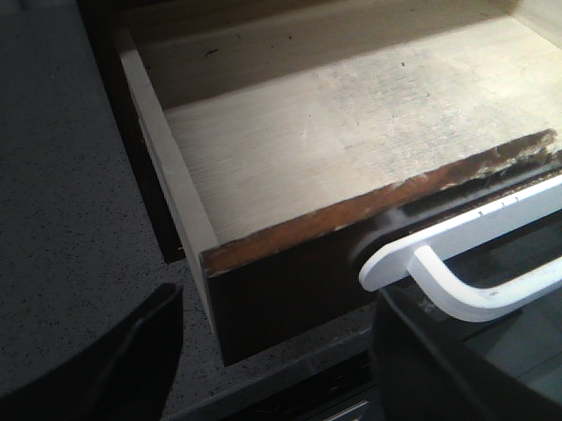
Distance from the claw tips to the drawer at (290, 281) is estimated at 3.1 centimetres.
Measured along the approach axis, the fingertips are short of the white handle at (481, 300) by 2.7 centimetres.
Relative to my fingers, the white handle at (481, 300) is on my right.
